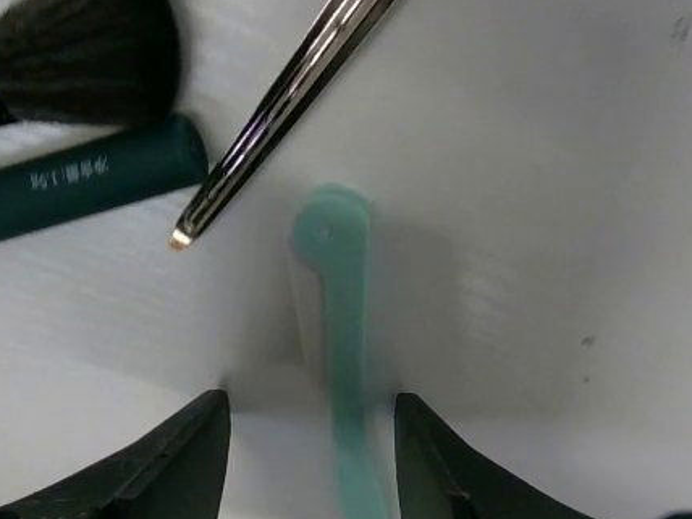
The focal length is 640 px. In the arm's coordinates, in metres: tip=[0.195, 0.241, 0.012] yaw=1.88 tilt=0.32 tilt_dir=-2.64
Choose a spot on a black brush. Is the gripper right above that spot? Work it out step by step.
Black brush: pixel (78, 47)
Spot straight below the gripper: (310, 403)
Offset right in the image ≈ -0.035 m
Offset up in the image ≈ 0.080 m
Image right, in the arm's axes = (cos(yaw), sin(yaw)) = (cos(1.88), sin(1.88)) = (-0.304, 0.953)
Image up, in the arm's axes = (-sin(yaw), cos(yaw)) = (-0.953, -0.304)
Move = offset right × image right + offset up × image up = -0.035 × (-0.304, 0.953) + 0.080 × (-0.953, -0.304) = (-0.066, -0.058) m
Target = tip + move = (0.195, 0.241) + (-0.066, -0.058) = (0.129, 0.183) m
Length of the move = √((-0.066)² + (-0.058)²) = 0.088 m
Lined up (within 0.02 m)? 0.088 ≥ 0.02, so no
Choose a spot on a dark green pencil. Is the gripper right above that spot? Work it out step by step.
Dark green pencil: pixel (13, 201)
Spot straight below the gripper: (310, 403)
Offset right in the image ≈ -0.052 m
Offset up in the image ≈ 0.053 m
Image right, in the arm's axes = (cos(yaw), sin(yaw)) = (cos(1.88), sin(1.88)) = (-0.304, 0.953)
Image up, in the arm's axes = (-sin(yaw), cos(yaw)) = (-0.953, -0.304)
Move = offset right × image right + offset up × image up = -0.052 × (-0.304, 0.953) + 0.053 × (-0.953, -0.304) = (-0.035, -0.066) m
Target = tip + move = (0.195, 0.241) + (-0.035, -0.066) = (0.160, 0.175) m
Length of the move = √((-0.035)² + (-0.066)²) = 0.075 m
Lined up (within 0.02 m)? 0.075 ≥ 0.02, so no
